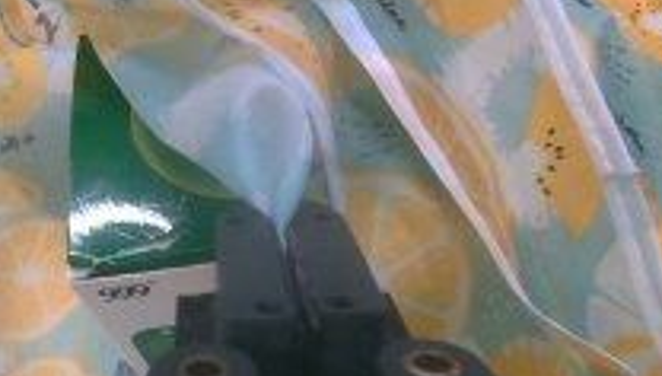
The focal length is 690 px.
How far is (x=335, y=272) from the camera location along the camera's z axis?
3.52 inches

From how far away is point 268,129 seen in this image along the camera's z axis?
5.28 inches

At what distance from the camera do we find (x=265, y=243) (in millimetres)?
99

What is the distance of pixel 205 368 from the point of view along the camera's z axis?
0.233 feet

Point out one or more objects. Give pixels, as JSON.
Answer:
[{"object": "fruit-print bag", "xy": [498, 74]}]

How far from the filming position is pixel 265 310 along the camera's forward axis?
0.082 metres

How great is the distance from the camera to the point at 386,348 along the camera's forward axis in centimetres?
7.5

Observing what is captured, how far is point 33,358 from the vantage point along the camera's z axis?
0.200 metres

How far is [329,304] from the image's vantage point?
8.3cm
